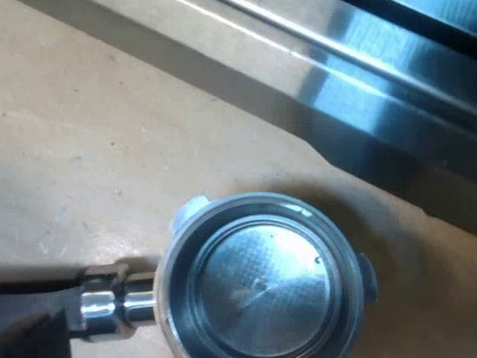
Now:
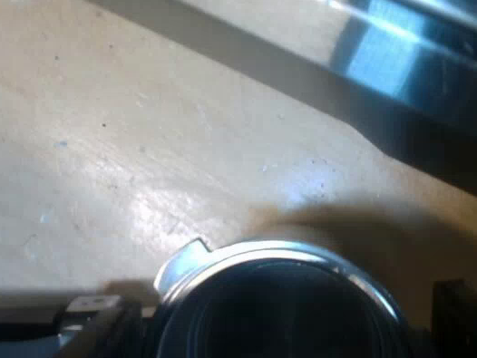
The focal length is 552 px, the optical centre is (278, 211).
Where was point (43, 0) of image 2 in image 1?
[67, 46]
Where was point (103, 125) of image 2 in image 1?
[112, 144]
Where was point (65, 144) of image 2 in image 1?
[79, 158]
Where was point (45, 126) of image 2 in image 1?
[63, 144]
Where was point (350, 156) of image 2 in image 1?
[306, 170]
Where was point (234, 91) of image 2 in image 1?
[218, 119]
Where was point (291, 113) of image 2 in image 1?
[262, 137]
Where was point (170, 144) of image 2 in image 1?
[166, 159]
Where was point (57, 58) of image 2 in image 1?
[76, 91]
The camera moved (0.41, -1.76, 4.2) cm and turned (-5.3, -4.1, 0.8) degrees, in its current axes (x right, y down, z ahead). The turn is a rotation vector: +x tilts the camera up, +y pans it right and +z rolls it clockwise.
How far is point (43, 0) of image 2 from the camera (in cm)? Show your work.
Same point in image 1: (67, 46)
Lens distortion: small
With the camera's turn undone = (67, 46) rotated by (5.3, 4.1, -0.8) degrees = (103, -4)
Shift in x = 103 - 43 = 60 px
Pixels from centre = 103 - 278 = -175 px
Depth = (focal length * move right - pixels from centre * move ahead) / shift = (552 * 0.41 - (-175) * 4.2) / 60 = (226.32 - (-735)) / 60 = 961.32 / 60 = 16.0 cm
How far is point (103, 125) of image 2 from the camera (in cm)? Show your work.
Same point in image 1: (112, 144)
Lens distortion: small
With the camera's turn undone = (112, 144) rotated by (5.3, 4.1, -0.8) degrees = (151, 95)
Shift in x = 151 - 103 = 48 px
Pixels from centre = 151 - 278 = -127 px
Depth = (focal length * move right - pixels from centre * move ahead) / shift = (552 * 0.41 - (-127) * 4.2) / 48 = (226.32 - (-533.4)) / 48 = 759.72 / 48 = 15.8 cm
